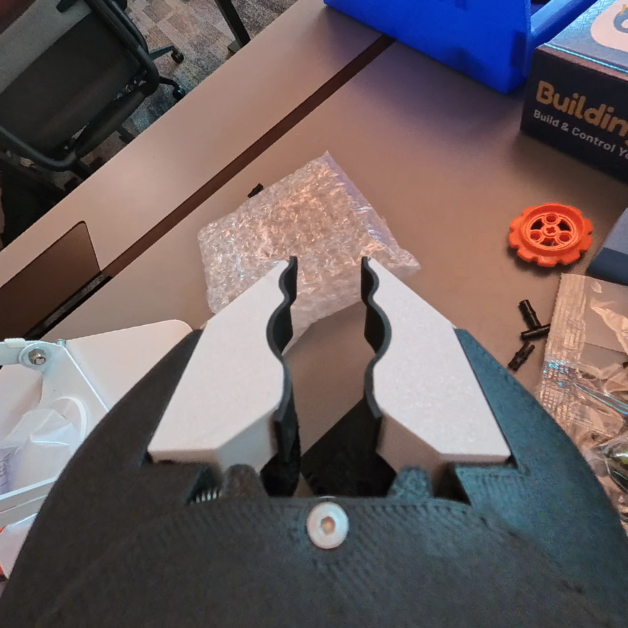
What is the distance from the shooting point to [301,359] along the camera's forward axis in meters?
0.221

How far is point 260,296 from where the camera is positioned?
109mm

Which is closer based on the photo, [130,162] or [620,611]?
[620,611]

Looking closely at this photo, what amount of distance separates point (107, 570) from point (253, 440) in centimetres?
2.8

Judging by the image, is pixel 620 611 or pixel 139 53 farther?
pixel 139 53

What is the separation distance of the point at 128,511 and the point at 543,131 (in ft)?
0.887

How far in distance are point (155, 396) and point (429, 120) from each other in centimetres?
27.2

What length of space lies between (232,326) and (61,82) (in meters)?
1.311

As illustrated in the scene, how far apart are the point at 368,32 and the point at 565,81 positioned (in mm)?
226

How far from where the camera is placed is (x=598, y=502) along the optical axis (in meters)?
0.055

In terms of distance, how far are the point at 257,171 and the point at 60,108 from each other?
1.104 meters

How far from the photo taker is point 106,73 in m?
1.000

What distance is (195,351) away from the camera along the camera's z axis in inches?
3.48

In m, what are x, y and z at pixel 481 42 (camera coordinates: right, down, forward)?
(0.115, -0.186, 0.208)

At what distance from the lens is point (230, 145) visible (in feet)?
1.078

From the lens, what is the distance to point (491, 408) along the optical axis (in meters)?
0.071

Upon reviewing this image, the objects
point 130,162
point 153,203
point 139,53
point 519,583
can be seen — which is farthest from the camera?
point 139,53

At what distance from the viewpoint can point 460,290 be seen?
0.640 feet

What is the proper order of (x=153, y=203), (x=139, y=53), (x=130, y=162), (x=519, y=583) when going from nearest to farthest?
(x=519, y=583) → (x=153, y=203) → (x=130, y=162) → (x=139, y=53)

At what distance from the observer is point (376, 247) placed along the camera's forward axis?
185mm

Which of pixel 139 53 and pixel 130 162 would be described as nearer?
pixel 130 162

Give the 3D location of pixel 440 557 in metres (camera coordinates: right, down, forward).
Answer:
(0.018, 0.034, 0.047)

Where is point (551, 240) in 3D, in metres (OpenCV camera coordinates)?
(0.134, -0.042, 0.175)
